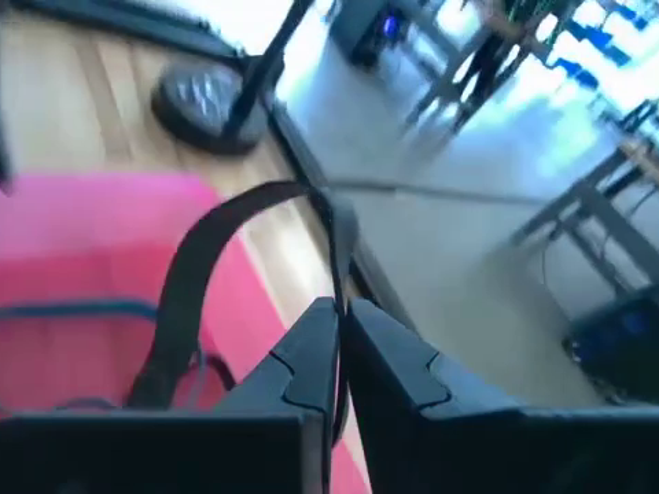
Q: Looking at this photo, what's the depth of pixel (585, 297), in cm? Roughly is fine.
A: 280 cm from the camera.
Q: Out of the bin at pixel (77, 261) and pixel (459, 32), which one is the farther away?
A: Pixel (459, 32) is the more distant one.
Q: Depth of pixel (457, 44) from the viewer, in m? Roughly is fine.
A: Estimated at 3.27 m.
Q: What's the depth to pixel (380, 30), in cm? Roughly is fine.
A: That's 319 cm.
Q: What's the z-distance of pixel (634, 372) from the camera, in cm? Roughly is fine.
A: Roughly 223 cm from the viewpoint.
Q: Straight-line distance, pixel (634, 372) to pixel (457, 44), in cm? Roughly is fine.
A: 239 cm or so.
